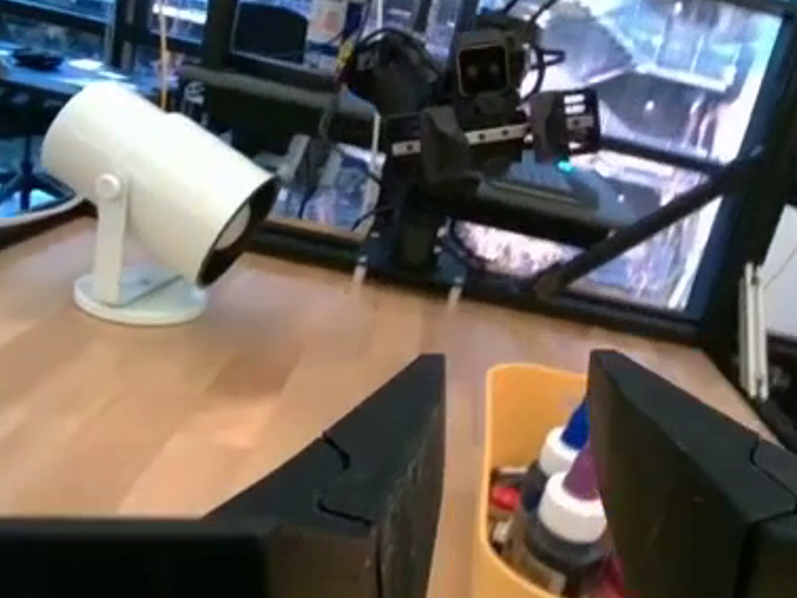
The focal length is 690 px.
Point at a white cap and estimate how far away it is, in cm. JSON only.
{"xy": [569, 514], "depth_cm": 26.7}
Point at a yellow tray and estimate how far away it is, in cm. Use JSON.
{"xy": [535, 394], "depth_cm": 43.9}
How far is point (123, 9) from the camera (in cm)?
333.4
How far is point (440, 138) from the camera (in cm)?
55.4
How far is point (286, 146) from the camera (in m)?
1.117
